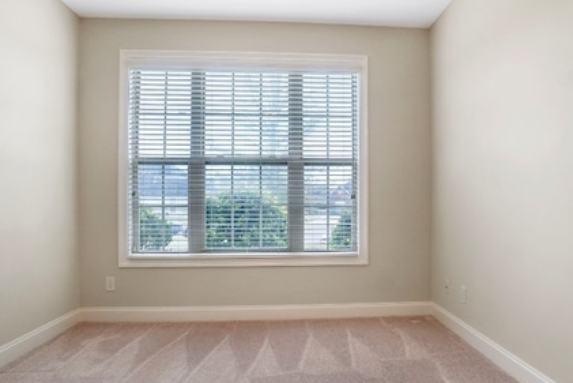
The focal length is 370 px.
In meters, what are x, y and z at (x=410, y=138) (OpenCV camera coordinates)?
(1.20, -0.50, 3.47)

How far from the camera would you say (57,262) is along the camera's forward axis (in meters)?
3.23

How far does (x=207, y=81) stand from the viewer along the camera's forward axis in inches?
142

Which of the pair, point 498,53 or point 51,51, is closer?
point 498,53

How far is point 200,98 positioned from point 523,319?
10.3 feet

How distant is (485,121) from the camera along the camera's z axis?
2.49m

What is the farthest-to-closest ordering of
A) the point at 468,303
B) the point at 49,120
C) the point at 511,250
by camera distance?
1. the point at 49,120
2. the point at 468,303
3. the point at 511,250

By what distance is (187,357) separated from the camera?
8.56 feet

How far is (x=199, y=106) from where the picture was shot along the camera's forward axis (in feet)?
11.9

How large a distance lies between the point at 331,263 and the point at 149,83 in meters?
2.37

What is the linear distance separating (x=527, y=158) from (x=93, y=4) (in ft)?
11.7

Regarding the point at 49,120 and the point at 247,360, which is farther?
the point at 49,120

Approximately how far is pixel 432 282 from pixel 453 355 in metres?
1.00

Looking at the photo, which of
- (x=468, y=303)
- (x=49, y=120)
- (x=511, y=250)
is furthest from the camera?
(x=49, y=120)

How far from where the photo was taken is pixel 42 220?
3.06 meters

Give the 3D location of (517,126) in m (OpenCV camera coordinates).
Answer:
(1.40, -0.39, 2.12)

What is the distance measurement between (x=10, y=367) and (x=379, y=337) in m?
2.54

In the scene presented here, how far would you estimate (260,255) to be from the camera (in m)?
3.48

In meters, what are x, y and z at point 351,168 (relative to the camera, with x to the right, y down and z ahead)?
(0.65, -0.22, 3.56)

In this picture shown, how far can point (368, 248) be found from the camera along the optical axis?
135 inches

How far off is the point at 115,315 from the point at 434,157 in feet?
10.6

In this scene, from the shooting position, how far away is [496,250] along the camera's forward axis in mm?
2315

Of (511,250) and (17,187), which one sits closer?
(511,250)
